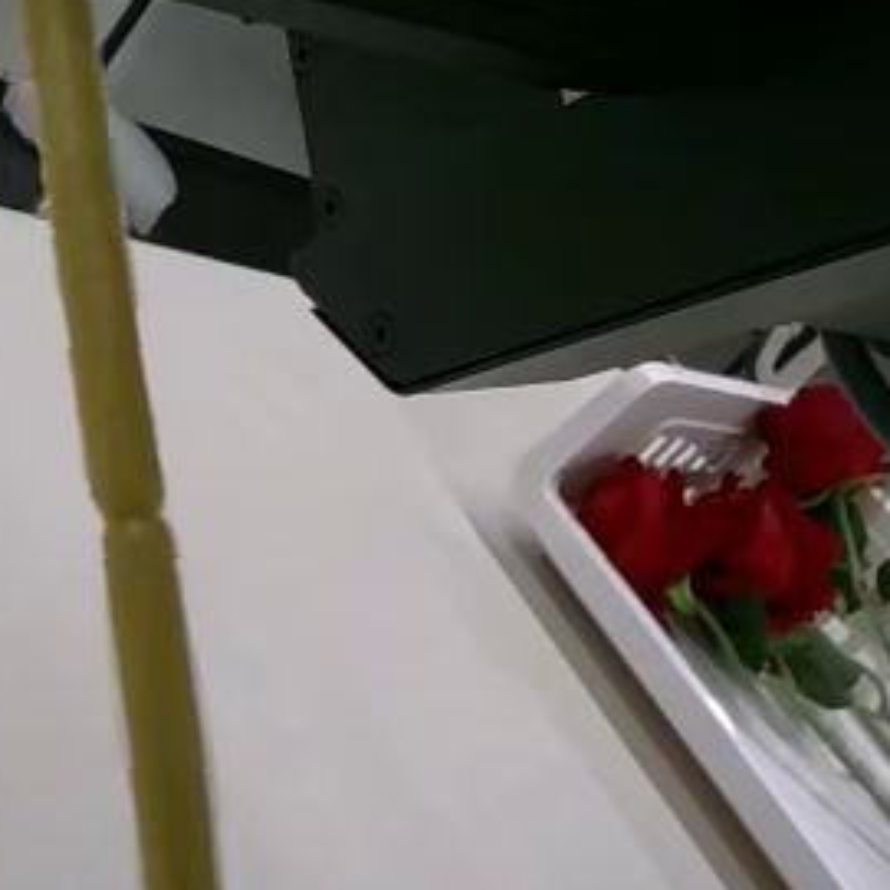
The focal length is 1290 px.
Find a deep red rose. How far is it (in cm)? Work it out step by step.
Pixel: (822, 438)
Opposite edges: (793, 399), (836, 484)
Size in pixels = sqrt((836 - 793)^2 + (484 - 399)^2) = 95 px
True size ≈ 5.6 cm
Depth = focal length * true size / size in pixels = 1290 * 5.6 / 95 = 76.0 cm
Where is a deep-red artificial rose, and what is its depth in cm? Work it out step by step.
Pixel: (645, 527)
Opposite edges: (604, 480), (690, 566)
Size in pixels = sqrt((690 - 604)^2 + (566 - 480)^2) = 122 px
True size ≈ 6.2 cm
Depth = focal length * true size / size in pixels = 1290 * 6.2 / 122 = 65.6 cm
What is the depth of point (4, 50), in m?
2.42
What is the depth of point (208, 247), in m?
2.57
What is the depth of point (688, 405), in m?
0.73
